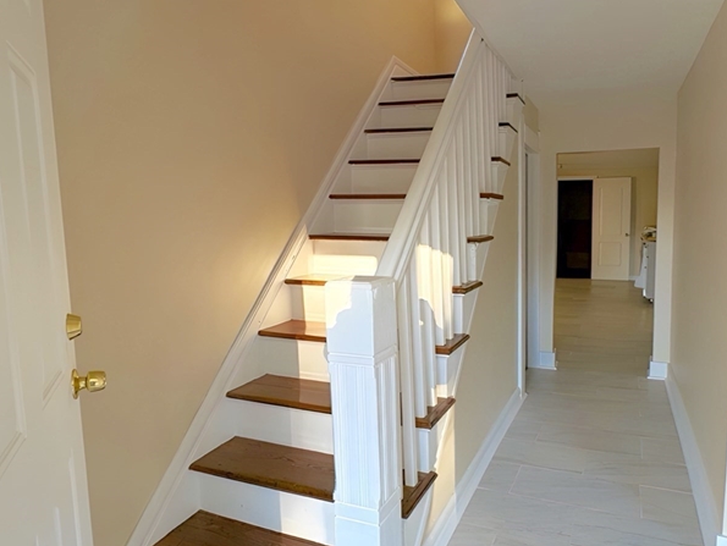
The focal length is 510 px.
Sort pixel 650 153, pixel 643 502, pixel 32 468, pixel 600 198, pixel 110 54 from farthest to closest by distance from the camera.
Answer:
pixel 600 198 → pixel 650 153 → pixel 643 502 → pixel 110 54 → pixel 32 468

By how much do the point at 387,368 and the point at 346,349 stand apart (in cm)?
14

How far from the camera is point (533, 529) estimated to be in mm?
2066

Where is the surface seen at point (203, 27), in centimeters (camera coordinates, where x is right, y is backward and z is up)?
(-58, -204, 94)

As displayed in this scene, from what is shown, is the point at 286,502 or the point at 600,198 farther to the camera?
the point at 600,198

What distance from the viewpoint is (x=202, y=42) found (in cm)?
204

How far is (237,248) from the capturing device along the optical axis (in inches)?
89.4

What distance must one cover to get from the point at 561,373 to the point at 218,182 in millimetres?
3181

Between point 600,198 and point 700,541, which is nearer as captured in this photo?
point 700,541

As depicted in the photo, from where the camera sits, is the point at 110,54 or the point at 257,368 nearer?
the point at 110,54

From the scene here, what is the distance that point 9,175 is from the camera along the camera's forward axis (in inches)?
38.4

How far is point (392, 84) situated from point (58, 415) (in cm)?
291

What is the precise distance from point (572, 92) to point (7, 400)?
352cm

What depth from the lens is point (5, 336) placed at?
0.91m

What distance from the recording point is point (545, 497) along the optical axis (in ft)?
7.51

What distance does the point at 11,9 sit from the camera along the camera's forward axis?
1044 millimetres

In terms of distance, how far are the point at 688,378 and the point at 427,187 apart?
2097 millimetres

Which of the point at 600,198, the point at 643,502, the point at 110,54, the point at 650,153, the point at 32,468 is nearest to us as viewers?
the point at 32,468

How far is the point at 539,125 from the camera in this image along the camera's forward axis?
3866mm

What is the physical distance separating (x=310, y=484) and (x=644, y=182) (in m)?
8.92

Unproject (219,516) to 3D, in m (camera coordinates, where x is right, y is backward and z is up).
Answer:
(-0.51, -2.06, -0.92)

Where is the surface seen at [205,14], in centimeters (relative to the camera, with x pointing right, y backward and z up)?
(-57, -205, 99)

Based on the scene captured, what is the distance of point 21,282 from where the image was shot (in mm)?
999
